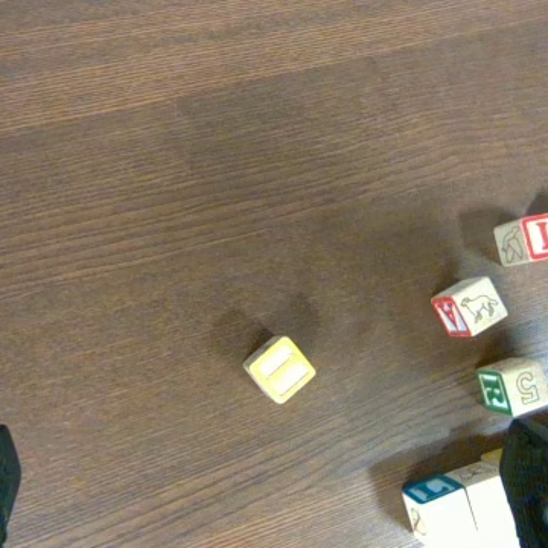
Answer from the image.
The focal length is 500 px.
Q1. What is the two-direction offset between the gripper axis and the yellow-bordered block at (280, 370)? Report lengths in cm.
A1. Right: 1.0 cm / down: 10.7 cm.

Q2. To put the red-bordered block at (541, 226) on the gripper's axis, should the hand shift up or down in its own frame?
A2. Down.

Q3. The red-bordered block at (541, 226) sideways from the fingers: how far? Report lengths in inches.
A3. Right: 7.4 in.

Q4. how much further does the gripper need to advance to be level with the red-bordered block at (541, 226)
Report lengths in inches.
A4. 9.6 in.

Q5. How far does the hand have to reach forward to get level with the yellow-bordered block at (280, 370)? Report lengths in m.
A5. 0.167 m.

